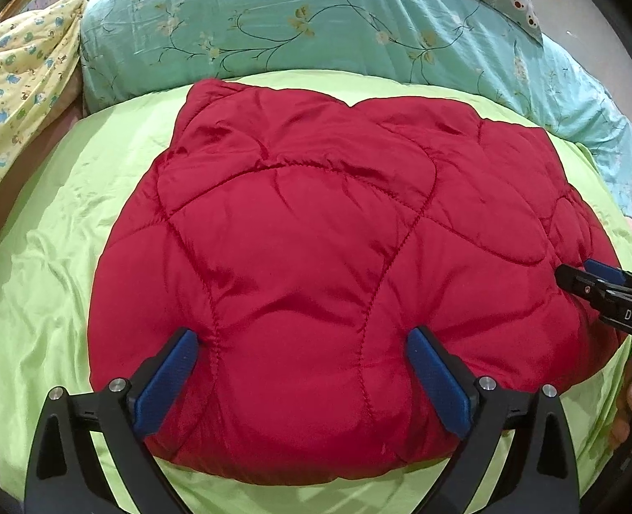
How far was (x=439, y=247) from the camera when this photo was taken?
116 millimetres

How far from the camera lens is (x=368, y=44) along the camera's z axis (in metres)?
0.375

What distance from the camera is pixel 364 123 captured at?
0.594ft

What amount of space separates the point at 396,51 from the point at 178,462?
64.1 centimetres

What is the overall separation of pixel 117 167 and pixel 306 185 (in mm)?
332

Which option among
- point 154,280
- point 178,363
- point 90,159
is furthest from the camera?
point 90,159

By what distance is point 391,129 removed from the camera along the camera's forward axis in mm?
195

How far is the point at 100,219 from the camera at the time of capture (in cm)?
22.6

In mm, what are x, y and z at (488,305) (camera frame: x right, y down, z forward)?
(82, 22, 101)

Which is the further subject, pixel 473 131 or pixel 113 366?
pixel 473 131

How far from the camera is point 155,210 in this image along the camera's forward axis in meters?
0.127

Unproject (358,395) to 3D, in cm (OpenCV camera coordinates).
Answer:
(1.7, 5.5, 9.1)

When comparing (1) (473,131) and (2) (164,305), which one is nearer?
(2) (164,305)

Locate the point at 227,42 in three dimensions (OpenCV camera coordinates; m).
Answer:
(-0.163, -0.411, 0.346)

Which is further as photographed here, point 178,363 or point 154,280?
point 154,280

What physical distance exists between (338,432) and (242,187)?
12.4 cm

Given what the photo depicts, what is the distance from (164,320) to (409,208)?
0.429 ft

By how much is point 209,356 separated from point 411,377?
86 millimetres

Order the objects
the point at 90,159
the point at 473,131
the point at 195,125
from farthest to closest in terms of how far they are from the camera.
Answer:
1. the point at 90,159
2. the point at 473,131
3. the point at 195,125

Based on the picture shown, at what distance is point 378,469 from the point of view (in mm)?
85

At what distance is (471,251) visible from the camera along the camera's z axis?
114 millimetres

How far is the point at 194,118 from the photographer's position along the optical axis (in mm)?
171

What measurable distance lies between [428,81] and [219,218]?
0.569 m
